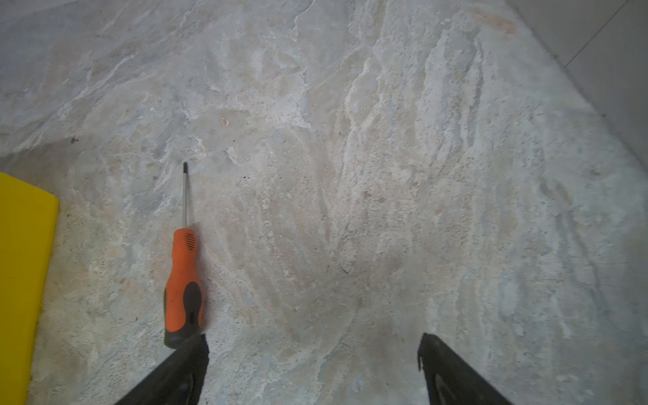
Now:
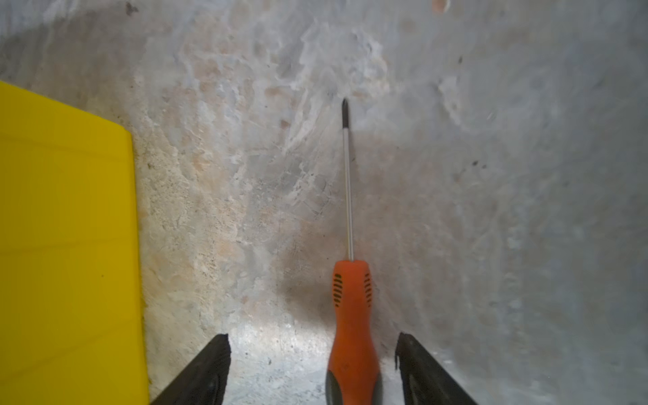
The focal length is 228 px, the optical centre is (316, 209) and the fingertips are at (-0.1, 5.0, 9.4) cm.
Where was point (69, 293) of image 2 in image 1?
out of view
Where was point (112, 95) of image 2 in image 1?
[50, 182]
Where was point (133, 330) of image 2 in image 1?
[26, 333]
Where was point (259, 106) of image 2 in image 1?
[142, 172]
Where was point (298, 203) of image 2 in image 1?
[160, 214]
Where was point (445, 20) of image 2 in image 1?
[226, 128]
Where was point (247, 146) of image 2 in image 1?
[133, 192]
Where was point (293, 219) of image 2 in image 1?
[157, 223]
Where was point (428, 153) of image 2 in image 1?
[224, 177]
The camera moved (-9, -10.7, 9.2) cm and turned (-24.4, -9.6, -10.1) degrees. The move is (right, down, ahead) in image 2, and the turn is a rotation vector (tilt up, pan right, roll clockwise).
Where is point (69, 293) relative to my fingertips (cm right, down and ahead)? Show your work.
In image 1: out of view, so can't triangulate
Depth ≈ 10.4 cm
Right of the camera ≈ -11.3 cm
Down from the camera ≈ 3.6 cm
From the fingertips = (right, down, depth) − fingertips = (-11.3, 3.6, 10.4) − (-0.1, 5.0, 9.4) = (-11.2, -1.4, 1.0) cm
Would the fingertips close on that exact spot? no
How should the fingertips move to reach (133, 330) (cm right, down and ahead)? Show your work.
In image 1: (26, 333)
Lens distortion: small
Without the rotation = (26, 333) rotated by (24.4, 9.6, 10.1) degrees = (119, 179)
Disparity in y = 179 − 330 = -151 px
Pixels from centre = 179 − 209 = -30 px
Depth = (focal length × move down − pixels from centre × move ahead) ÷ disparity = (228 × (-10.7) − (-30) × 9.2) ÷ (-151) = (-2439.6 − (-276)) ÷ (-151) = -2163.6 ÷ (-151) = 14.3 cm
Right of the camera ≈ -11.5 cm
Down from the camera ≈ 7.1 cm
From the fingertips = (right, down, depth) − fingertips = (-11.5, 7.1, 14.3) − (-0.1, 5.0, 9.4) = (-11.4, 2.1, 4.9) cm
Would the fingertips close on that exact spot? no
